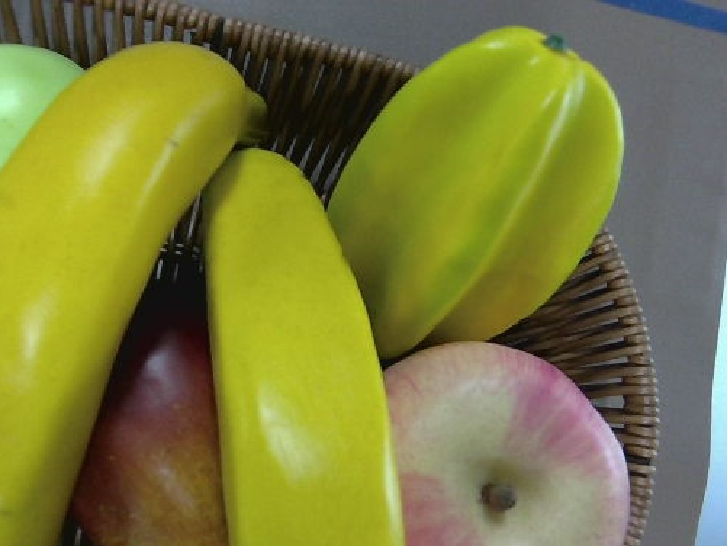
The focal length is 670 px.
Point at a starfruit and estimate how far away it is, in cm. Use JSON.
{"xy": [473, 189], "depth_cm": 16.3}
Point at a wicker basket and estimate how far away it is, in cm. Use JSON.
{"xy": [314, 86], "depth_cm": 21.7}
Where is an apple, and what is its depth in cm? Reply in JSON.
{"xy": [504, 492], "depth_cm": 16.7}
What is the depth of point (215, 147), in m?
0.164
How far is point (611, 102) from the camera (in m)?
0.168
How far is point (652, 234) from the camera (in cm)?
26.6
